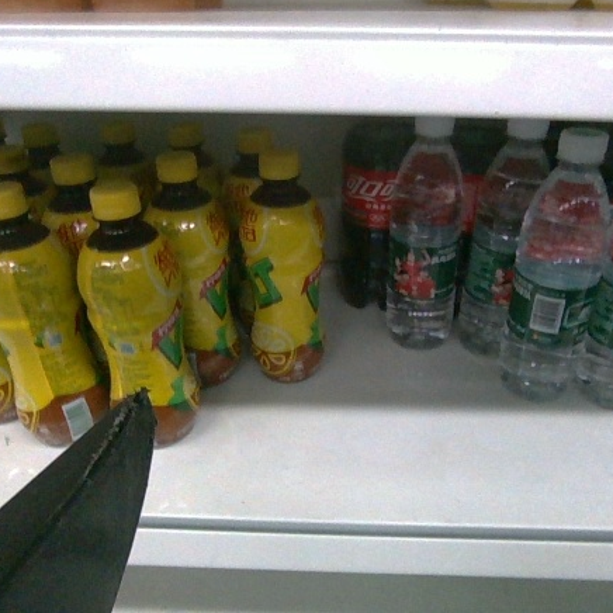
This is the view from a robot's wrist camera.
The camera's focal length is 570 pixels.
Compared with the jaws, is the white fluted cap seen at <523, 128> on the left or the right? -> right
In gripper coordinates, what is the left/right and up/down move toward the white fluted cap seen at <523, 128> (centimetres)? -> right: 14.4 cm / down: 4.7 cm
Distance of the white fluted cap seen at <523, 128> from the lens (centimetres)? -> 44.2 cm
